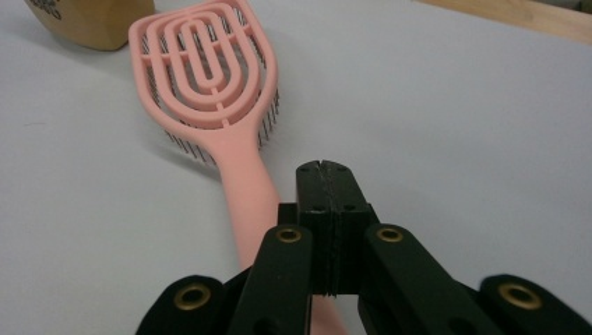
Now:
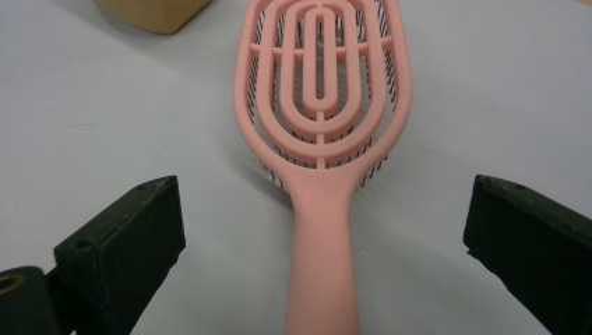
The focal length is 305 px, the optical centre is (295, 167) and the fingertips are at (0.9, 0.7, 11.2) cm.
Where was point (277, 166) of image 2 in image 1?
[190, 135]
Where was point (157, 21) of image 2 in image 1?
[101, 40]
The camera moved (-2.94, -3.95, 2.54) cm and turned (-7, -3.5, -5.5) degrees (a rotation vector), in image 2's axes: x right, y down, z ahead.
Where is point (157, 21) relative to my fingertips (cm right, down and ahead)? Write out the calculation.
Same point in image 1: (101, 40)
Lens distortion: small
Without the rotation = (101, 40) rotated by (7, 3.5, 5.5) degrees = (130, -19)
Disparity in y = -19 - 21 = -40 px
Pixels from centre = -19 - 167 = -186 px
Depth = (focal length * move down - pixels from centre * move ahead) / disparity = (305 * (-3.95) - (-186) * 2.54) / (-40) = (-1204.75 - (-472.44)) / (-40) = -732.31 / (-40) = 18.3 cm
Right of the camera = (x - centre x) * depth / focal length = (157 - 295) * 18.3 / 305 = -8.3 cm
Down from the camera = (y - centre y) * depth / focal length = (21 - 167) * 18.3 / 305 = -8.8 cm
Offset = (right, down, depth) - fingertips = (-8.3, -8.8, 18.3) - (0.9, 0.7, 11.2) = (-9.2, -9.5, 7.1) cm
Is that point where the fingertips would close? no
